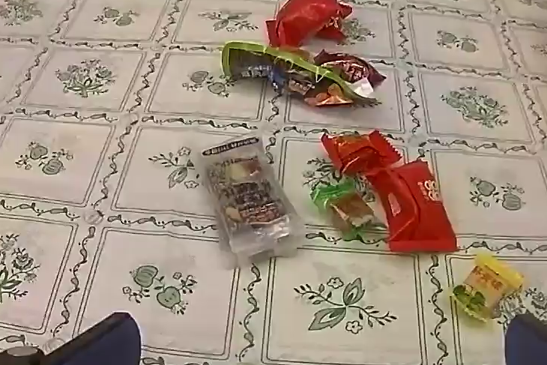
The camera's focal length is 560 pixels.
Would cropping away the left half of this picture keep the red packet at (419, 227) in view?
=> yes
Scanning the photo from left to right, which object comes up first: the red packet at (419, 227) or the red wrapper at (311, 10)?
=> the red wrapper
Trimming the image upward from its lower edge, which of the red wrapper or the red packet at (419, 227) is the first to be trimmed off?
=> the red packet
